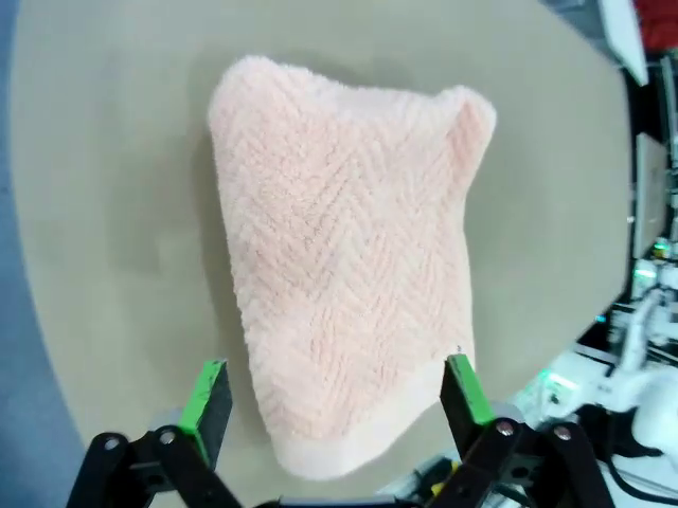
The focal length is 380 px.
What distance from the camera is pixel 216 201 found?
0.747 feet

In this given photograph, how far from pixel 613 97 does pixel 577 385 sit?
28.33 inches

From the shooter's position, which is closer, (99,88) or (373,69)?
(99,88)

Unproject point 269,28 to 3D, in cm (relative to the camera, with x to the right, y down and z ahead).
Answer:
(-4.6, -15.7, 22.5)

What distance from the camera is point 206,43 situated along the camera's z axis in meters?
0.203

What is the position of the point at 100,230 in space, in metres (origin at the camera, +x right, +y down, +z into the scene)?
(-0.135, -0.017, 0.189)

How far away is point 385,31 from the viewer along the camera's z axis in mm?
280

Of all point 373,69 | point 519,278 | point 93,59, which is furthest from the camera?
point 519,278

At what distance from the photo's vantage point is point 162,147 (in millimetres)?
203

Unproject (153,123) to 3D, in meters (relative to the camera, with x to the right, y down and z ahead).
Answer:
(-0.107, -0.079, 0.196)

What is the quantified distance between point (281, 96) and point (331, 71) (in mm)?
113

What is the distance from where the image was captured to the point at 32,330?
170 millimetres

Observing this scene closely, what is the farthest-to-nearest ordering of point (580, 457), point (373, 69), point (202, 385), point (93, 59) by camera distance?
point (373, 69)
point (93, 59)
point (202, 385)
point (580, 457)

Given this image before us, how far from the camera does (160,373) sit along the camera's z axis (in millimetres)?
221

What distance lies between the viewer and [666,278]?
1408 mm

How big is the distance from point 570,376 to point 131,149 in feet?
3.366

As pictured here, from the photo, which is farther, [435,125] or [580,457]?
[435,125]

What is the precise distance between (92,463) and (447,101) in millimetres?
247

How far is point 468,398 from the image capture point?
117 millimetres

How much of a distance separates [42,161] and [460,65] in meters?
0.364

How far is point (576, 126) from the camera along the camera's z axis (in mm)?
535

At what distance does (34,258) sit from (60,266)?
0.017 m

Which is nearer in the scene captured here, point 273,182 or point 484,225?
point 273,182
